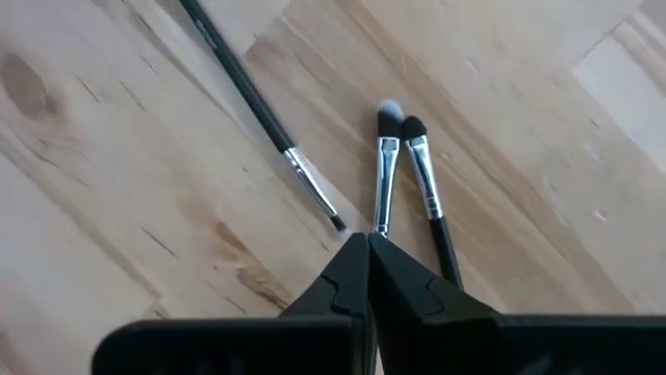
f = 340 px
The horizontal direction the dark handle at (225, 55) must move in the image to reach the thin brush at (389, 113) is right.
The vertical direction in the image that takes the gripper away from the dark handle at (225, 55) is down.
The vertical direction in the picture that takes the dark handle at (225, 55) to the thin brush at (389, 113) is down.
